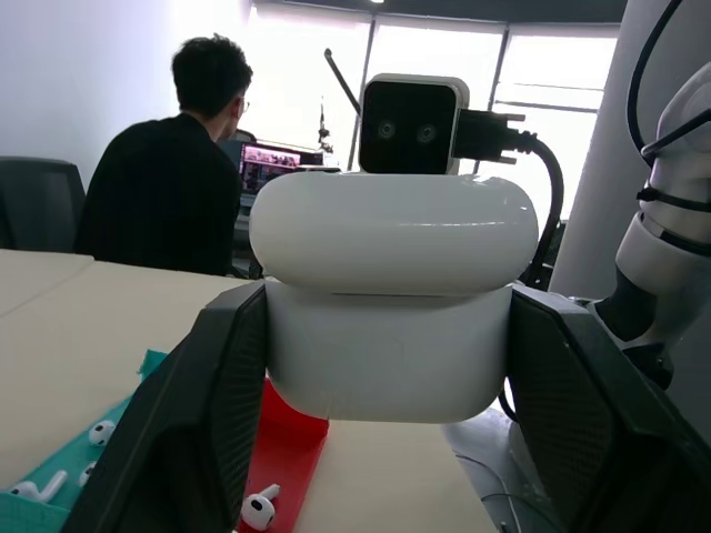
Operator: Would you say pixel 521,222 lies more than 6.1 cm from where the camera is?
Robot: yes
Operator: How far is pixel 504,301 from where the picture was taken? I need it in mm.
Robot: 88 mm
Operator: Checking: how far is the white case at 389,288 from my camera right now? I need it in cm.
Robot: 8.1 cm
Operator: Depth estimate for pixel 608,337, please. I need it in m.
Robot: 0.070 m
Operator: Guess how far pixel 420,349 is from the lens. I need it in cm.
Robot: 8.7 cm
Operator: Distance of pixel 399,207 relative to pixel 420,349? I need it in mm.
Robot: 28 mm
